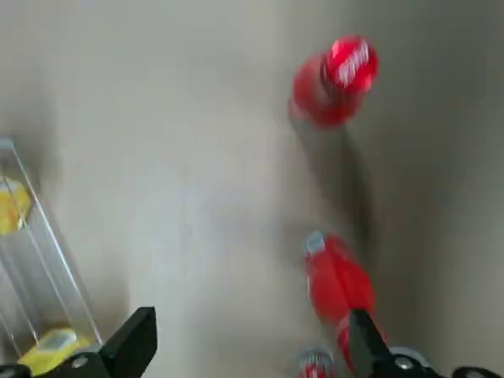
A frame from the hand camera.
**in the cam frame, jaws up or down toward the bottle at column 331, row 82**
up

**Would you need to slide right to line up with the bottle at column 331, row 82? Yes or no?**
Yes

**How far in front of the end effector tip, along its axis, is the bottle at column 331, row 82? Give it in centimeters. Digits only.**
2.8

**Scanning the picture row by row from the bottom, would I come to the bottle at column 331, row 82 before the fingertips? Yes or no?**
No

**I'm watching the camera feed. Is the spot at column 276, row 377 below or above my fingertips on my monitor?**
Below

